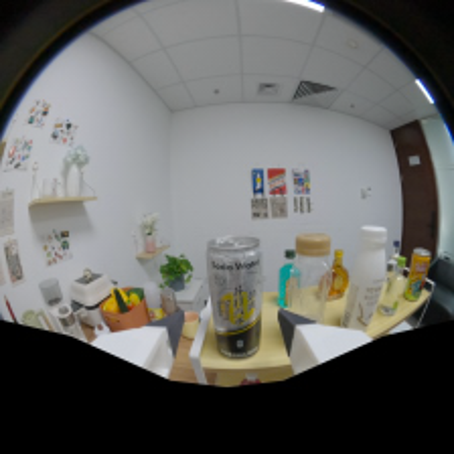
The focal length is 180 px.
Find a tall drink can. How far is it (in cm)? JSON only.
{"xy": [234, 296], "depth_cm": 15.3}
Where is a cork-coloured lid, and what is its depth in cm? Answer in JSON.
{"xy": [313, 244], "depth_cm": 15.5}
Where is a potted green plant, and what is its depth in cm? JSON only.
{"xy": [175, 272], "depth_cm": 132.5}
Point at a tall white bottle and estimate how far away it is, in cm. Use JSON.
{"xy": [369, 276], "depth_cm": 15.0}
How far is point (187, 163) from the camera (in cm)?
194.3
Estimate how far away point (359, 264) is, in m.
0.168
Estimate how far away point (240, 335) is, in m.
0.160
